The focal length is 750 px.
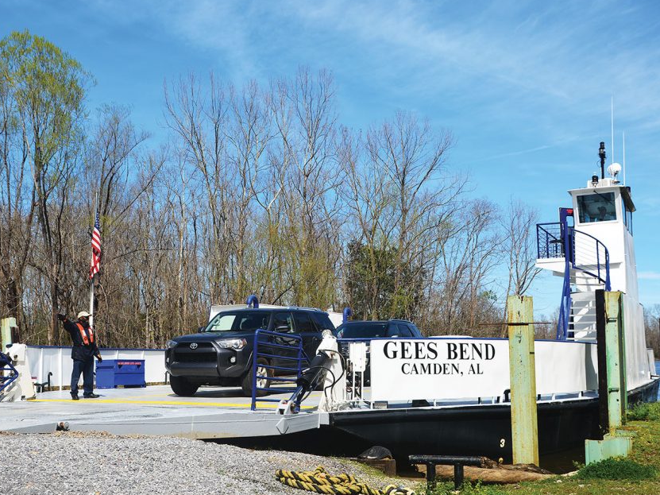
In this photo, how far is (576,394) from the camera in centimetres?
1483

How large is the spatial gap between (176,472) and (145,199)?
137 feet

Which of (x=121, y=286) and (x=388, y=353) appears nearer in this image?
(x=388, y=353)

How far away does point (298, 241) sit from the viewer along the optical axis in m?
41.1

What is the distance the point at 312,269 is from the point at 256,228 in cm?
388

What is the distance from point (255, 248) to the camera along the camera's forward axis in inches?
1617

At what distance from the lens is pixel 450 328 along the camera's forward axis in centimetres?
5130

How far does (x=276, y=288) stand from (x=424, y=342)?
28747mm

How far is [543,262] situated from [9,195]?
22130 mm

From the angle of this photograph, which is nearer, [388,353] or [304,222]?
[388,353]

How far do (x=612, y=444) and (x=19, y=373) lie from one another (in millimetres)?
11280

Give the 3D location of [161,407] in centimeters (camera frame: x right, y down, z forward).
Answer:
(-290, 275, 1285)

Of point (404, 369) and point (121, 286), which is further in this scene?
point (121, 286)

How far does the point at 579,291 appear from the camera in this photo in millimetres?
22062

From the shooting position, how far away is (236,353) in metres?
14.3

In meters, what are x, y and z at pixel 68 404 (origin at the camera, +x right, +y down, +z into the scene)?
(-4.92, 2.94, 13.99)

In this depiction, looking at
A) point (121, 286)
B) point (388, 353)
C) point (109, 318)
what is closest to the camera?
point (388, 353)

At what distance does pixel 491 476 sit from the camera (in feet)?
34.9

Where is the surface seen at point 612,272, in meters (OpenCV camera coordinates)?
(8.13, 0.73, 21.94)

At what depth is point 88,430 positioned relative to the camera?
10056 millimetres

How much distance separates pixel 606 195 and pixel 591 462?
13.2 metres

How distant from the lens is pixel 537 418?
1288cm

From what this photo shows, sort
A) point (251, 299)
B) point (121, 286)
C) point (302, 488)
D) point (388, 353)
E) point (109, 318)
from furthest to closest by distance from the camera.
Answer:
1. point (121, 286)
2. point (109, 318)
3. point (251, 299)
4. point (388, 353)
5. point (302, 488)
